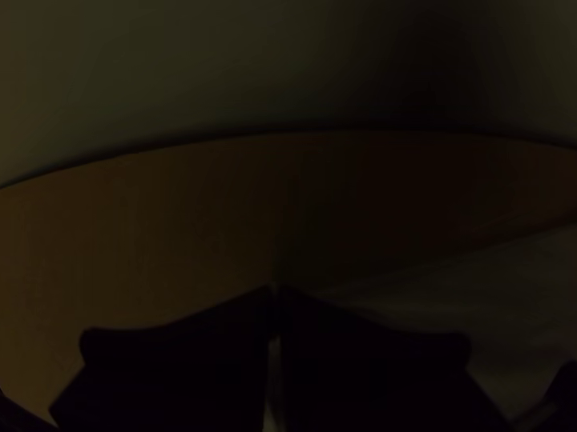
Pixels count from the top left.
1. Say the depth of the spot at pixel 410,62. [cm] Just the number.
12.8
2. Say the depth of the spot at pixel 453,125. [cm] Just the number.
16.9
3. Say the depth of the spot at pixel 338,233. [cm] Just the number.
13.2
4. Say the depth of the spot at pixel 105,80. [cm] Just the number.
11.4
